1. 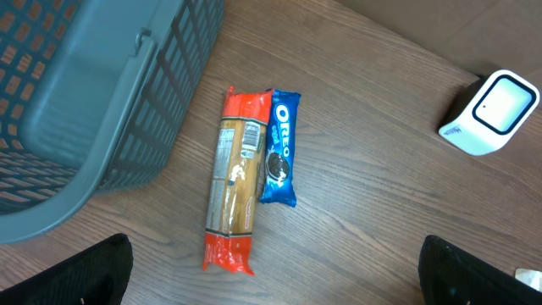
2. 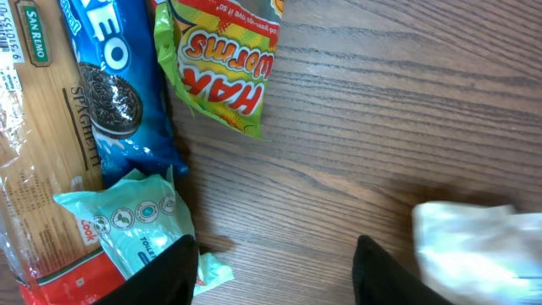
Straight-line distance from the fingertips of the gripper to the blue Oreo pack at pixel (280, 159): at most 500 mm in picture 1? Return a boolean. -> True
